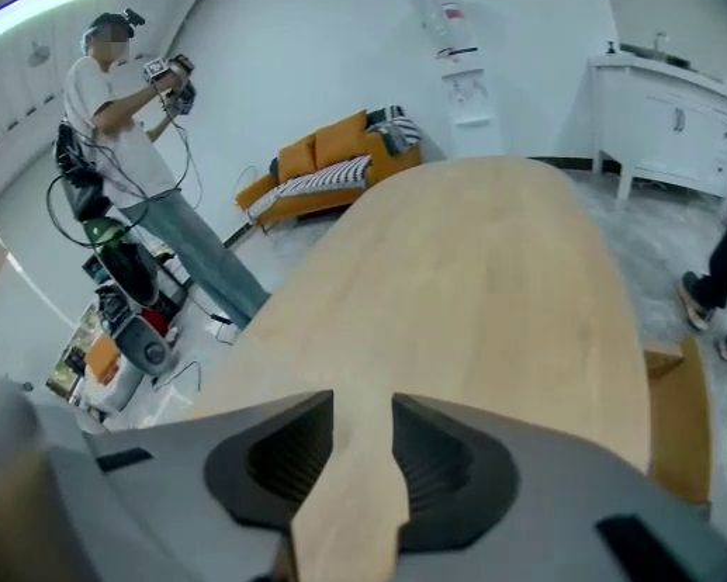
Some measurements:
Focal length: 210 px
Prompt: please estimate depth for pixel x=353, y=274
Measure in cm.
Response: Estimated at 32.3cm.

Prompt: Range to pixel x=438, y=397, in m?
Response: I'd say 0.164m.

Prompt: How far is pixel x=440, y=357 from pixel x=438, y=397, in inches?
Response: Close to 1.5in.

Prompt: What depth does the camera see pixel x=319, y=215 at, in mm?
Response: Somewhere near 1929mm.

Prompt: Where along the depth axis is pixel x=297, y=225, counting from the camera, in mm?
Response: 1991mm, roughly.

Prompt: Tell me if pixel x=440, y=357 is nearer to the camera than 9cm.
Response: no

